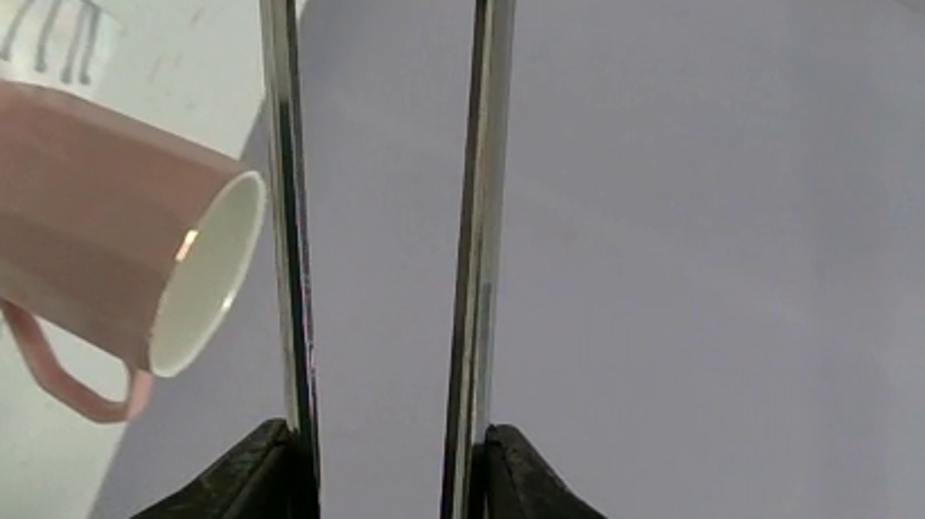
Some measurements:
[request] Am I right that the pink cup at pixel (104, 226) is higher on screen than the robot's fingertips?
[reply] yes
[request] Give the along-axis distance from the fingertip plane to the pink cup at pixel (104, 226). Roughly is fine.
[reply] approximately 13 centimeters
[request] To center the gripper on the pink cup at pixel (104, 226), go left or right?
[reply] left
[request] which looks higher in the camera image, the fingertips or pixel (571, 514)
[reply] the fingertips
